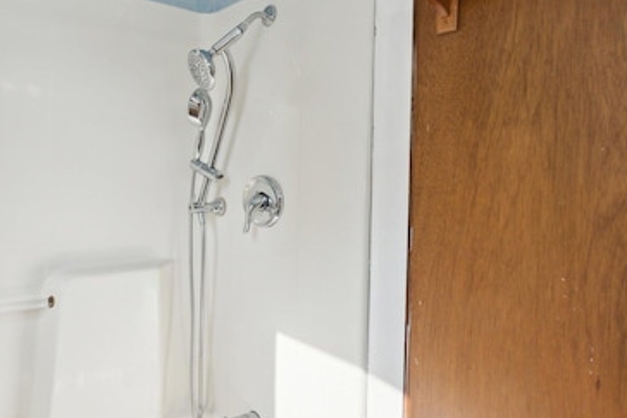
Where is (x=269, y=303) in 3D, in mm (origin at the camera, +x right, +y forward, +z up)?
(-130, 1450, -263)

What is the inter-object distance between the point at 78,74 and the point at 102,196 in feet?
1.22

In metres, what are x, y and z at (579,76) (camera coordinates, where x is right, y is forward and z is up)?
(0.43, 0.94, 0.22)

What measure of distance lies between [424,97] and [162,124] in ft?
2.85

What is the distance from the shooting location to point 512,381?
1.03 metres

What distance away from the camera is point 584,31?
0.93 metres

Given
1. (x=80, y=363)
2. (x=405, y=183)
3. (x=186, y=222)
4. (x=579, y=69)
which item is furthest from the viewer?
(x=186, y=222)

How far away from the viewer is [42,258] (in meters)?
1.37

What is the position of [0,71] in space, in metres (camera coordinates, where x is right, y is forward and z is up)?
(-0.85, 1.27, 0.37)

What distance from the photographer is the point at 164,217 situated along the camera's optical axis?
1.64 meters

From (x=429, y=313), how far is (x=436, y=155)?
0.33 meters

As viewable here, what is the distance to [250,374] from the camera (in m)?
1.51

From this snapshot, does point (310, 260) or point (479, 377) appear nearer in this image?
point (479, 377)

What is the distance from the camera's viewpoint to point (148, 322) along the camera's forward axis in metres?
1.54

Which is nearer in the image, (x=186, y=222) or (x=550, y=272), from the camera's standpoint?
(x=550, y=272)

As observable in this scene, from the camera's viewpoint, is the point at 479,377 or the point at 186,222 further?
the point at 186,222

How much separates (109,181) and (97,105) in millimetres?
233

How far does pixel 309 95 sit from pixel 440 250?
0.51 metres

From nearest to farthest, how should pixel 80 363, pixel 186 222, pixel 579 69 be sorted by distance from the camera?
pixel 579 69 → pixel 80 363 → pixel 186 222

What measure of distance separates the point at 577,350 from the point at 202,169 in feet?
3.41

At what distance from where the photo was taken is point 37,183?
53.3 inches

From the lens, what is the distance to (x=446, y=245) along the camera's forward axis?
43.9 inches

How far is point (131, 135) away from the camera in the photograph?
155 cm
